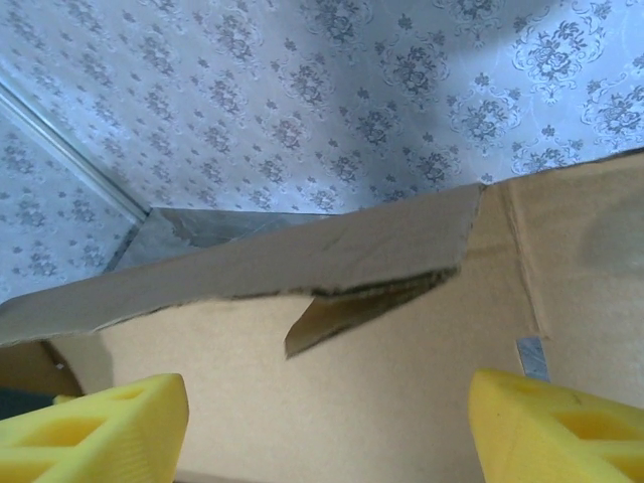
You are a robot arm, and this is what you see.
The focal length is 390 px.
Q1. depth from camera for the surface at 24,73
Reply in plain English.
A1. That's 56 centimeters.

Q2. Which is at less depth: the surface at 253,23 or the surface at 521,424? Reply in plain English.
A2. The surface at 521,424 is closer to the camera.

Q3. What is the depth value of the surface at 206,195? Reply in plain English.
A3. Its depth is about 69 centimeters.

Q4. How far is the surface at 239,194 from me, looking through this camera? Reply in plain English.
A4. That's 65 centimeters.

